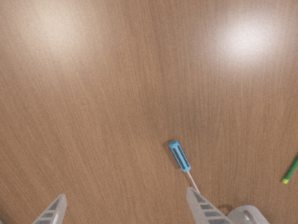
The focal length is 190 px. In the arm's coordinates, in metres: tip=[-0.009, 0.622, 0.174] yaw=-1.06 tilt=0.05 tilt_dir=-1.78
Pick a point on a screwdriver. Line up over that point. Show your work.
Screwdriver: pixel (180, 159)
Where the gripper would land: (118, 103)
Gap right in the picture ≈ 0.102 m
Gap up in the picture ≈ -0.102 m
Picture right, in the arm's axes = (cos(yaw), sin(yaw)) = (cos(-1.06), sin(-1.06)) = (0.489, -0.872)
Picture up, in the arm's axes = (-sin(yaw), cos(yaw)) = (0.872, 0.489)
Move = gap right × picture right + gap up × picture up = 0.102 × (0.489, -0.872) + (-0.102) × (0.872, 0.489) = (-0.039, -0.139) m
New position = tip + move = (-0.009, 0.622) + (-0.039, -0.139) = (-0.048, 0.483) m
Distance to move = √((-0.039)² + (-0.139)²) = 0.144 m
Lined up before moving (within 0.02 m)? 0.144 ≥ 0.02, so no
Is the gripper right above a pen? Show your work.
Pen: pixel (296, 163)
Where the gripper would land: (118, 103)
Gap right in the picture ≈ 0.328 m
Gap up in the picture ≈ -0.139 m
Picture right, in the arm's axes = (cos(yaw), sin(yaw)) = (cos(-1.06), sin(-1.06)) = (0.489, -0.872)
Picture up, in the arm's axes = (-sin(yaw), cos(yaw)) = (0.872, 0.489)
Move = gap right × picture right + gap up × picture up = 0.328 × (0.489, -0.872) + (-0.139) × (0.872, 0.489) = (0.039, -0.354) m
New position = tip + move = (-0.009, 0.622) + (0.039, -0.354) = (0.030, 0.268) m
Distance to move = √(0.039² + (-0.354)²) = 0.356 m
Lined up (within 0.02 m)? 0.356 ≥ 0.02, so no
